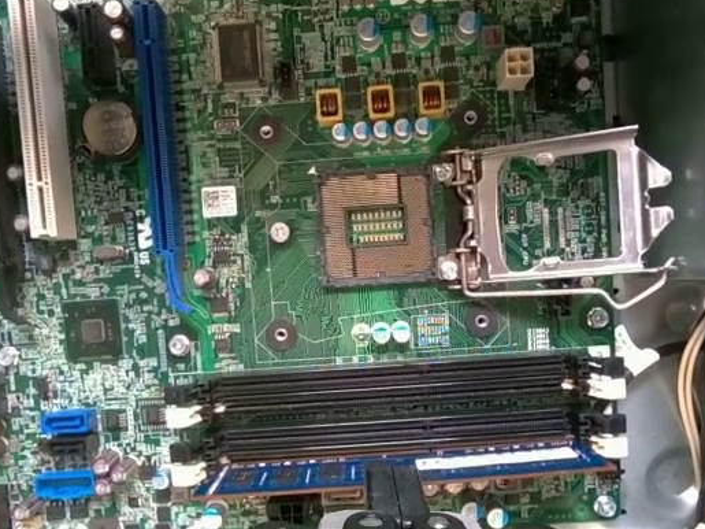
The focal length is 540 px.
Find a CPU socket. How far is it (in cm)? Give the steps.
Pixel: (381, 228)
Edge pixels: (373, 172), (380, 283)
Size in pixels = √((380 - 373)² + (283 - 172)²) = 111 px
Physical size ≈ 4.0 cm
Distance = focal length × physical size / size in pixels = 540 × 4.0 / 111 = 19.5 cm
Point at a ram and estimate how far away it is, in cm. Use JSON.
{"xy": [286, 476], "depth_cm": 18.9}
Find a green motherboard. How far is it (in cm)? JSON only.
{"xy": [286, 274], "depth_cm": 20.3}
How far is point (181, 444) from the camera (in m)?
0.189
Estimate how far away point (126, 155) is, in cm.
19.8
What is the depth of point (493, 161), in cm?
19.3
